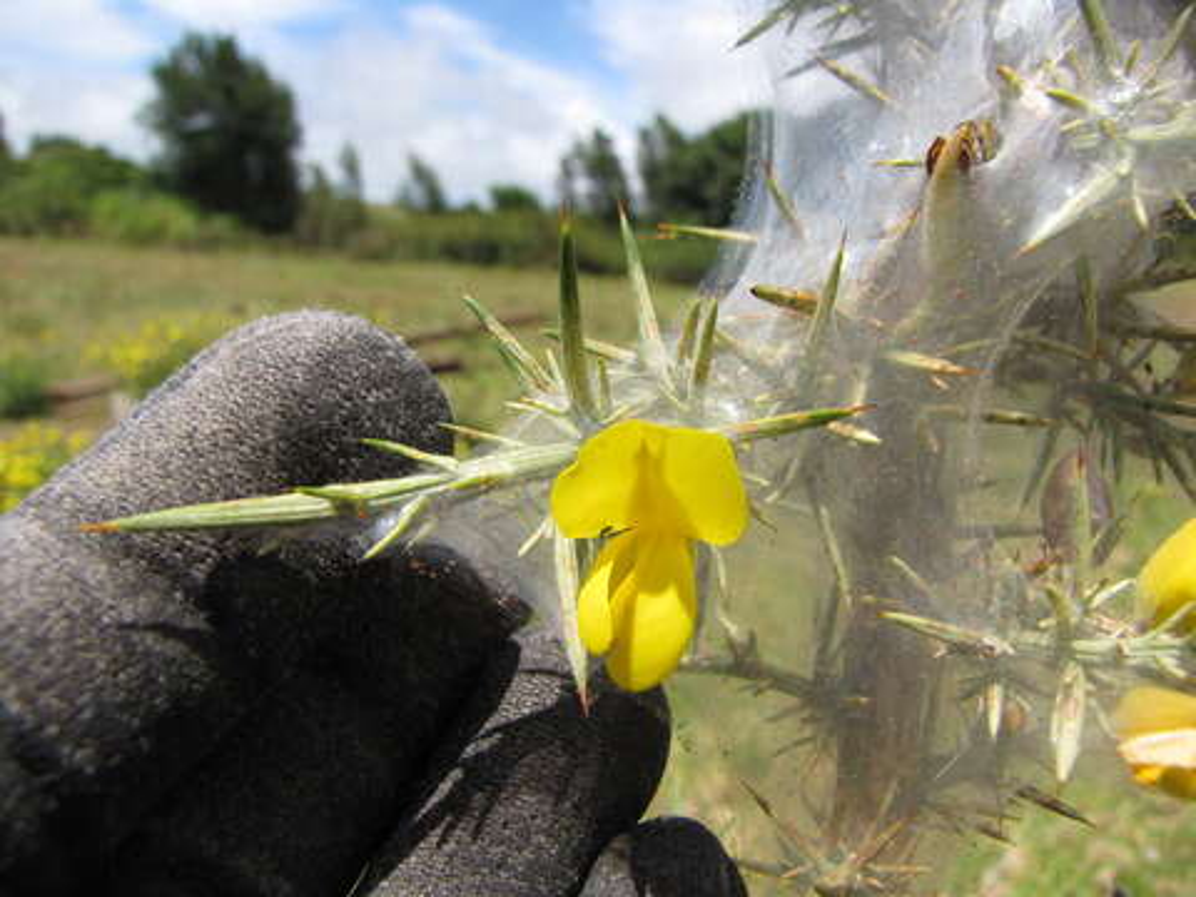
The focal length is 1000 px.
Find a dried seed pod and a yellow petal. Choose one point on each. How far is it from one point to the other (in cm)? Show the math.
Dried seed pod: at (1067, 507), depth: about 10.4 cm
Yellow petal: at (654, 614), depth: about 8.4 cm
Offset in the image plane: about 4.5 cm
Depth offset = 10.4 - 8.4 = 2.0 cm
Straight-line distance = sqrt(offset in the image plane^2 + depth offset^2) = sqrt(4.5^2 + 2.0^2) = 4.9 cm
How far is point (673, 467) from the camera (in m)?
0.085
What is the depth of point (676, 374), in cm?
9.6
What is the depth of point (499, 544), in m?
0.118
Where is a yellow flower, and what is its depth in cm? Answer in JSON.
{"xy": [646, 539], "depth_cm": 9.0}
